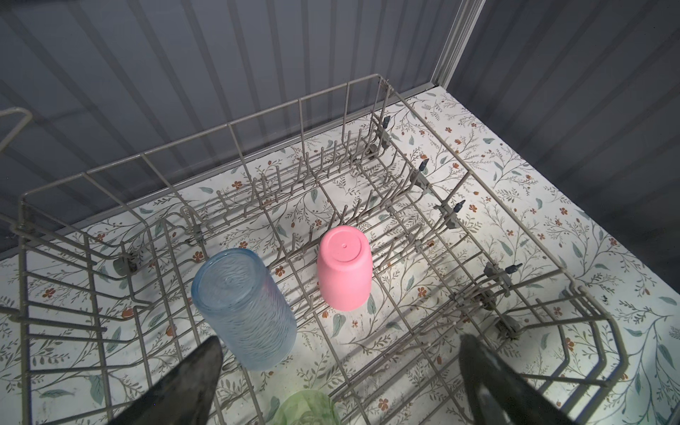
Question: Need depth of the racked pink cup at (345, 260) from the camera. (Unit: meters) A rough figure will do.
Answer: 0.27 meters

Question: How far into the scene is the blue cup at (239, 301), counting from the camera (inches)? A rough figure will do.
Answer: 8 inches

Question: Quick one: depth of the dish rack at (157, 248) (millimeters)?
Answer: 410 millimeters

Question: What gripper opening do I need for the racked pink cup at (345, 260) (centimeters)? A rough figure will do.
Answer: 7 centimeters

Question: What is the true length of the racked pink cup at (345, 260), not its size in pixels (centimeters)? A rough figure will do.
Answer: 12 centimeters

